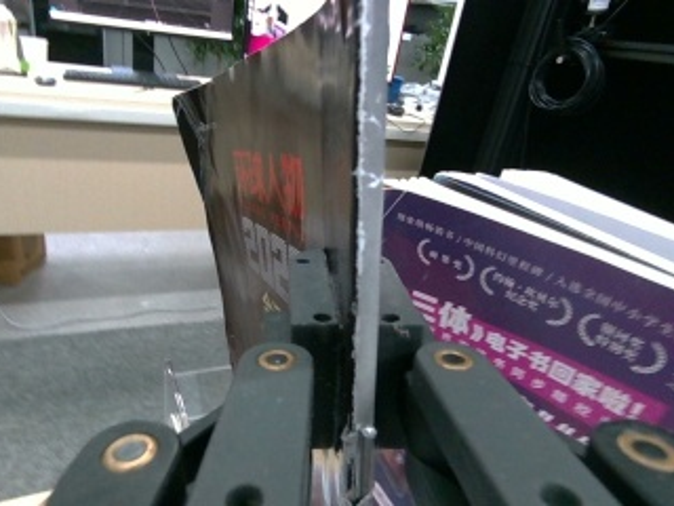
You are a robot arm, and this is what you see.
I want to know how far the purple-covered book near column 571, row 348 is from the camera.
0.20 metres
How far away does point column 74, row 319 sit from the point where this was shot?
1.46 metres
What depth would a depth sensor at the camera report for point column 468, row 30?
1.23 metres
Check whether point column 5, row 433 lies at a greater depth than point column 47, row 74.
nope
